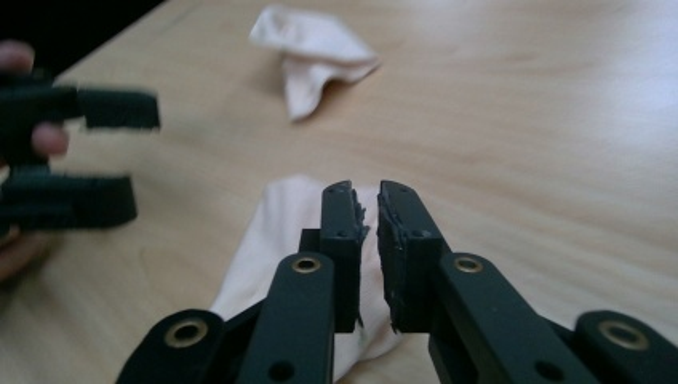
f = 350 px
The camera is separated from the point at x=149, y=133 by 10.9 in.
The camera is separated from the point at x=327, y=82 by 10.2 in.
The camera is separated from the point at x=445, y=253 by 3.0 in.
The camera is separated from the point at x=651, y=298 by 4.9 in.
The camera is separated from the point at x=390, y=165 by 7.6 in.
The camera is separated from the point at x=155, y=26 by 16.7 in.
